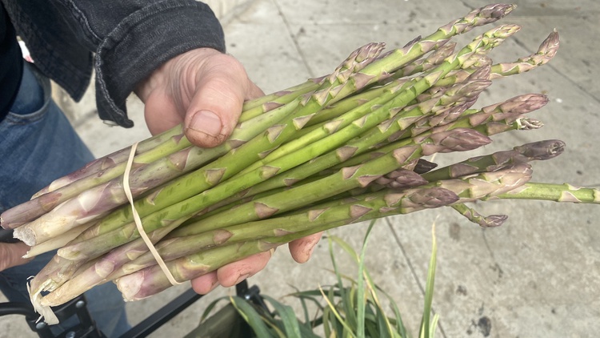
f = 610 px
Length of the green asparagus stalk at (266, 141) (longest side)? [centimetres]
Along its longest axis, the green asparagus stalk at (266, 141) measures 25.4 cm.
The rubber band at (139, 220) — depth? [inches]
Looking through the camera, the rubber band at (139, 220) is about 11.1 in away.
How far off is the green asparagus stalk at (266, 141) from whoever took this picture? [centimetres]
Along the camera's viewing axis, the green asparagus stalk at (266, 141) is 27.8 cm out.
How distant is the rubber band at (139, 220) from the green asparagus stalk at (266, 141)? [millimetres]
The segment joining the green asparagus stalk at (266, 141) and the rubber band at (139, 220) has a length of 70 mm.
